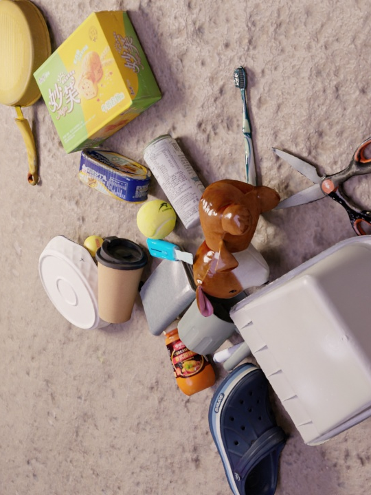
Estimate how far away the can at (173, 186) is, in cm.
98.8
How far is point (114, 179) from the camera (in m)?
1.056
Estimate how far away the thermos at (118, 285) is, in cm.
113.1
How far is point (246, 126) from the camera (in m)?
0.894
